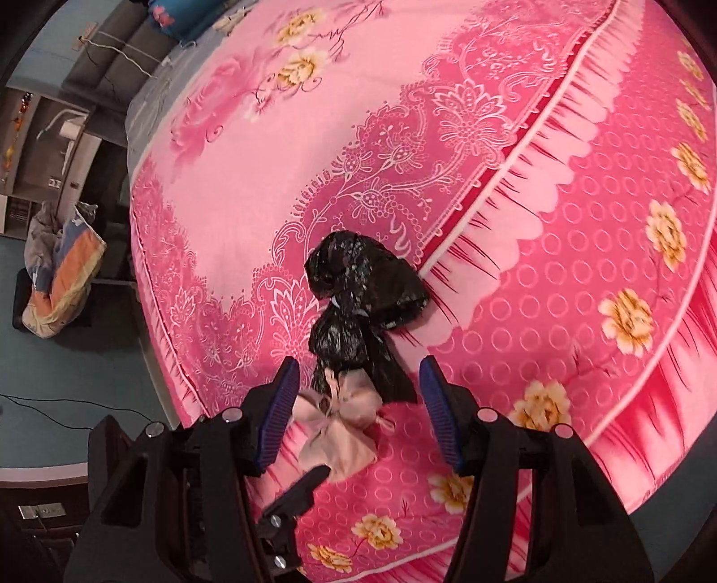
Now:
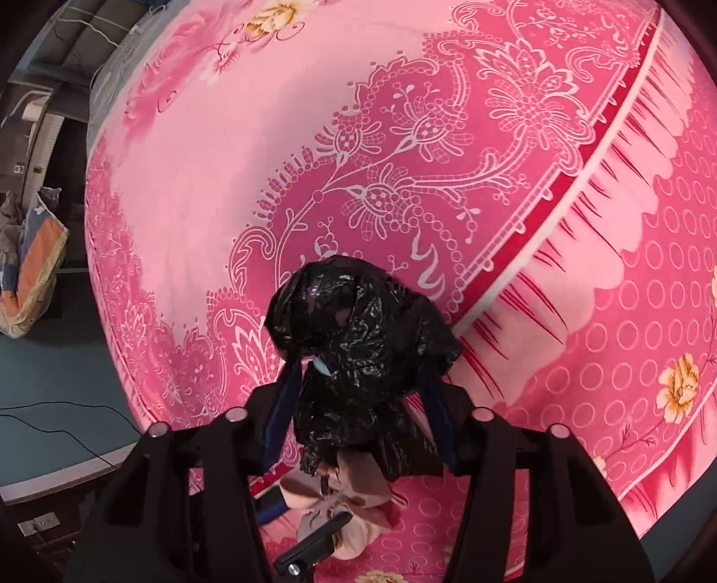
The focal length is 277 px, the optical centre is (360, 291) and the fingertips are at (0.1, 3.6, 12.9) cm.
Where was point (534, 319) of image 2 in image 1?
[473, 264]
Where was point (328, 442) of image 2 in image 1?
[334, 359]
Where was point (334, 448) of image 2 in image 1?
[337, 368]
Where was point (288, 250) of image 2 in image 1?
[313, 235]
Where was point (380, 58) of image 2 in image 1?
[372, 107]
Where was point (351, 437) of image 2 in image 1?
[350, 358]
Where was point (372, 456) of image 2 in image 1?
[365, 371]
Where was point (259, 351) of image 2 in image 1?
[290, 304]
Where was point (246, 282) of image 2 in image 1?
[284, 258]
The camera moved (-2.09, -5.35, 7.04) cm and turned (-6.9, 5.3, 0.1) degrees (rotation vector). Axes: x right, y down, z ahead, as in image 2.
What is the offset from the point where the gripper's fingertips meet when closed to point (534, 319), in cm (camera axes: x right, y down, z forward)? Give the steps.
In image 1: (473, 264)
Lens distortion: too large to triangulate
Depth by eye ≈ 11.0 cm
Right of the camera ≈ 8.1 cm
Down from the camera ≈ 1.3 cm
Offset = (right, down, depth) - fingertips = (8.1, 1.3, 11.0) - (0.1, 3.6, 12.9) = (8.0, -2.3, -1.9) cm
Between the fingers? no
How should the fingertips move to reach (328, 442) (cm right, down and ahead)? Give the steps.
In image 1: (334, 359)
Lens distortion: too large to triangulate
Depth by eye ≈ 11.6 cm
Right of the camera ≈ -1.5 cm
Down from the camera ≈ 7.2 cm
Offset = (right, down, depth) - fingertips = (-1.5, 7.2, 11.6) - (0.1, 3.6, 12.9) = (-1.6, 3.6, -1.3) cm
Between the fingers? no
